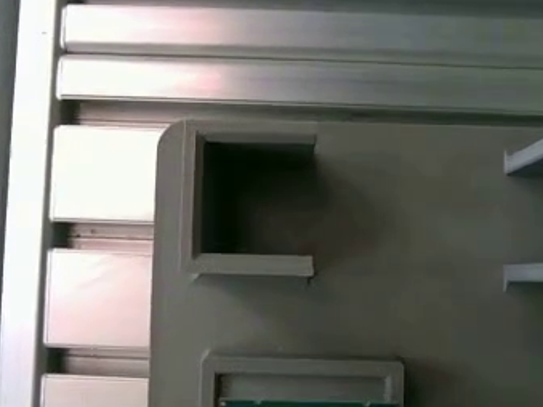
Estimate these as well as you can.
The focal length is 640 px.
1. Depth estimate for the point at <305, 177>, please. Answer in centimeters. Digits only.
19.6
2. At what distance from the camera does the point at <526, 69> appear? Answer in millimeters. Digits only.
206
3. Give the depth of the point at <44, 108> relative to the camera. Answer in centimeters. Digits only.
20.7
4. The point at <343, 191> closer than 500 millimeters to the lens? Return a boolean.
True
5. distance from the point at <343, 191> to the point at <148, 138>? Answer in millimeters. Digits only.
64
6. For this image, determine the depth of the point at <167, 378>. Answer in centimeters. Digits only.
19.0
